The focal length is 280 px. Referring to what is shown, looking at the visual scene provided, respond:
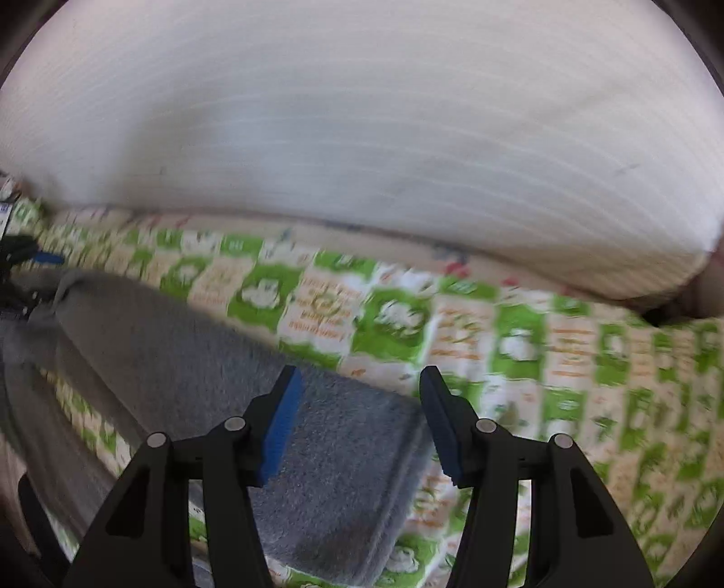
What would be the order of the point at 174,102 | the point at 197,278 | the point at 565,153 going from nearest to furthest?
the point at 565,153
the point at 174,102
the point at 197,278

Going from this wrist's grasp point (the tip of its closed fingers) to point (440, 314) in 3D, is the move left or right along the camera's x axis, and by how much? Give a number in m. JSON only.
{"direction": "right", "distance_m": 0.046}

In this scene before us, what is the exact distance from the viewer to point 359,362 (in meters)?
0.149

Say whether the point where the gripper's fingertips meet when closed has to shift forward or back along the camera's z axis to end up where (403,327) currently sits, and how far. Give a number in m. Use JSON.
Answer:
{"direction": "forward", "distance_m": 0.027}

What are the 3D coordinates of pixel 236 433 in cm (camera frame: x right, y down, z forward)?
(-3.5, 3.9, 6.7)

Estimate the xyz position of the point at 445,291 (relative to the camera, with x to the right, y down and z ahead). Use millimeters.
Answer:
(54, -4, 167)

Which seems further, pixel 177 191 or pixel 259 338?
pixel 177 191

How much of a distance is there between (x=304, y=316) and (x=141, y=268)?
0.183 m

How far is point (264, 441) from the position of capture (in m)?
0.068

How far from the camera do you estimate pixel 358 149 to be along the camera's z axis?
0.466 ft

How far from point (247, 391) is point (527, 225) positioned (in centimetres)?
19.9

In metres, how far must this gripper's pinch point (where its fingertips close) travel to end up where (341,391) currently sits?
0.019

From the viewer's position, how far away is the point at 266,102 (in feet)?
0.405

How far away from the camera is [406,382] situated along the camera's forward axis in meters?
0.141

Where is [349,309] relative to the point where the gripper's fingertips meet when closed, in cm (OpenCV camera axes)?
(-0.7, -3.0, 3.5)

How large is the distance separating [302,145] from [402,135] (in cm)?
6.2

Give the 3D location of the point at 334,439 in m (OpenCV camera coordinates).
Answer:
(-0.013, 0.072, 0.128)

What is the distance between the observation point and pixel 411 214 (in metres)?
0.178

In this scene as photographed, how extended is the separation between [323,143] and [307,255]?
0.075 m

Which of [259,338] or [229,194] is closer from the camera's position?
[259,338]

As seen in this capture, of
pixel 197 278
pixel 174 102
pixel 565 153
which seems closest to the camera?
pixel 565 153

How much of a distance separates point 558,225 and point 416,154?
4.01 inches

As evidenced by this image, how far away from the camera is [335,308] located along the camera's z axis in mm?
165

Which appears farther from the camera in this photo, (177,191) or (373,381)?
(177,191)

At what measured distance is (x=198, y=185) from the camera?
196 mm

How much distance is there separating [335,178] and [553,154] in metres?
0.132

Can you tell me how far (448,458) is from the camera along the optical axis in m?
0.069
